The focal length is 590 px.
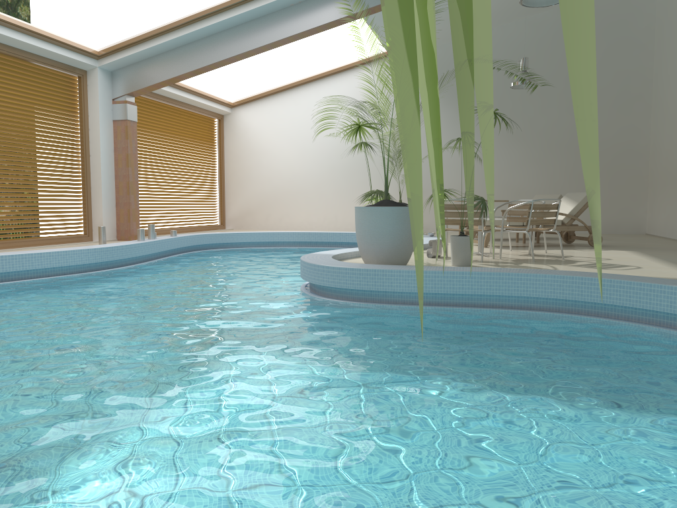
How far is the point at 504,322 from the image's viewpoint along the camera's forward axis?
462cm

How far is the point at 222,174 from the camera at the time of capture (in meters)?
15.5

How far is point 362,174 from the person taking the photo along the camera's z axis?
14.6 meters

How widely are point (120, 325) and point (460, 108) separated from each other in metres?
4.67

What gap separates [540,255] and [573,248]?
5.19 ft

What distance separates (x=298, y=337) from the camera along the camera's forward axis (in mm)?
4110

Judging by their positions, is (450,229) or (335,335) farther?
(450,229)

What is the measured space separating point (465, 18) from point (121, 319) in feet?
16.1

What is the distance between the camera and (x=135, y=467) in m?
2.07

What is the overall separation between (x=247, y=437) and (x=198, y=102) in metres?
12.5

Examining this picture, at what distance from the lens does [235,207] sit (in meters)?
15.6

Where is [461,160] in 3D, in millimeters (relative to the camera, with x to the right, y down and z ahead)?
(2919, -2227, 13955)

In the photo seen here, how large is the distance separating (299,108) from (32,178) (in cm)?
712

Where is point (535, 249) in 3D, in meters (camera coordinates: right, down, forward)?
(2.97, -0.07, 8.81)

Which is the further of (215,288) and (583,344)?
(215,288)

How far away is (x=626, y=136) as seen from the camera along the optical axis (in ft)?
42.6

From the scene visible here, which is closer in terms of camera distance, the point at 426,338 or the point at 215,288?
the point at 426,338

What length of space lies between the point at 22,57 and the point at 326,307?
6.90m

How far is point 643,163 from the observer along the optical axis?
1294cm

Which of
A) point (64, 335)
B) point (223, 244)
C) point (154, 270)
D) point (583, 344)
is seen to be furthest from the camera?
point (223, 244)

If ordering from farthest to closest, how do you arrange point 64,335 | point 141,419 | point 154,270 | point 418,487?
1. point 154,270
2. point 64,335
3. point 141,419
4. point 418,487

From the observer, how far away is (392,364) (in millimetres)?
3412

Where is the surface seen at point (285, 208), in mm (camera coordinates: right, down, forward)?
(-1381, -1192, 15211)
